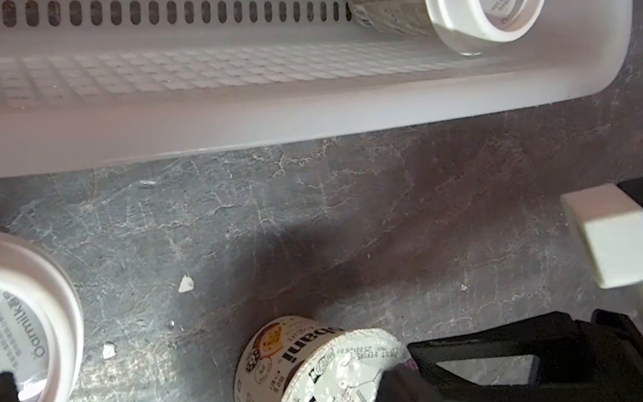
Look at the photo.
farther one between the point at column 555, row 94 and the point at column 479, row 129: the point at column 479, row 129
depth diff the point at column 316, row 220 - the point at column 580, row 82: 0.05 m
farther of the point at column 430, row 54 and the point at column 60, row 17: the point at column 430, row 54
viewer distance to the point at column 254, row 200: 0.27 m
the point at column 479, row 129–the point at column 254, row 200 distance: 0.19 m
the point at column 555, row 94 to the point at column 316, row 220 straight line: 0.13 m
